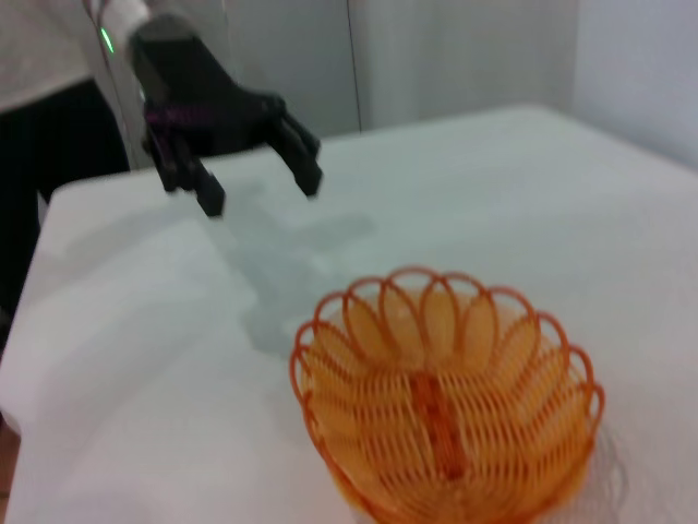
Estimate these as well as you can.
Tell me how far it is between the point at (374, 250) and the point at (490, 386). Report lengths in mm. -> Straight-line distance, the point at (374, 250) to the point at (490, 386): 230 millimetres.
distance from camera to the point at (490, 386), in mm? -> The photo places the point at (490, 386) at a depth of 319 millimetres.
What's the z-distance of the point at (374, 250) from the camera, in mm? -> From the lens, the point at (374, 250) is about 532 millimetres away.
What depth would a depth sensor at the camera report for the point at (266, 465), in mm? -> The photo places the point at (266, 465) at a depth of 329 millimetres.
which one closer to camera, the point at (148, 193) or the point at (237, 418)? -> Comparing the point at (148, 193) and the point at (237, 418), the smaller distance from the camera belongs to the point at (237, 418).
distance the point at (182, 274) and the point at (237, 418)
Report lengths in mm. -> A string stretched from the point at (182, 274) to the point at (237, 418) would measure 185 millimetres.
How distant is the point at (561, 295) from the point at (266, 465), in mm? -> distance from the point at (266, 465) to the point at (561, 295) is roughly 237 millimetres
